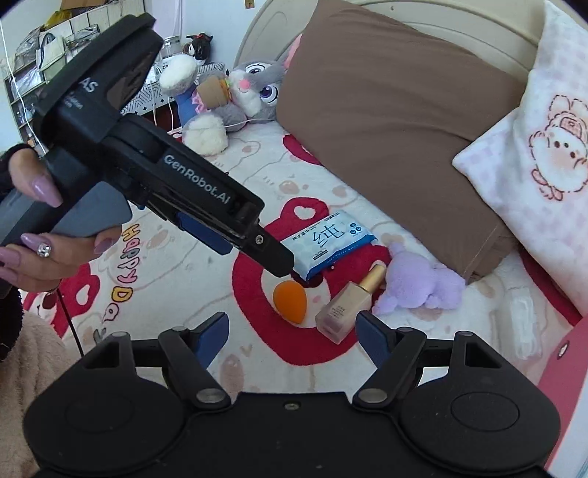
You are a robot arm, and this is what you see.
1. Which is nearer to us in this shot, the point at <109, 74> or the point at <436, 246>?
point at <109, 74>
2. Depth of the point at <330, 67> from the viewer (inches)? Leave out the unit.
18.0
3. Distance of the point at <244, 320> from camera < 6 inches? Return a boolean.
False
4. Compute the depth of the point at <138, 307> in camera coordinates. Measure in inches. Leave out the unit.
13.7
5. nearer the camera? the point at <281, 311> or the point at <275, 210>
point at <281, 311>
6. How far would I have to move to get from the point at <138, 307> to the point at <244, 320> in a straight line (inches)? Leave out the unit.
6.5
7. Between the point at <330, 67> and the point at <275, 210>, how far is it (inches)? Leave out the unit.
12.7
